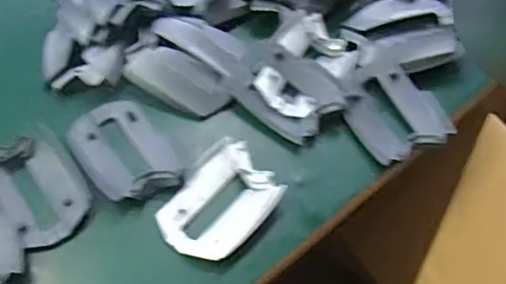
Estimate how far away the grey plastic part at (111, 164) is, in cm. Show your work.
Edges: (98, 106), (149, 195)
True size ≈ 7.0 cm
Apparent size = √((149 − 98)² + (195 − 106)²) = 103 px
Focal length ≈ 610 px
Depth = focal length × true size / apparent size = 610 × 7.0 / 103 = 41.5 cm
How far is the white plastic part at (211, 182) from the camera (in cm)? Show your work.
Edges: (247, 145), (164, 240)
True size ≈ 8.4 cm
Apparent size = √((247 − 164)² + (240 − 145)²) = 126 px
Depth = focal length × true size / apparent size = 610 × 8.4 / 126 = 40.7 cm
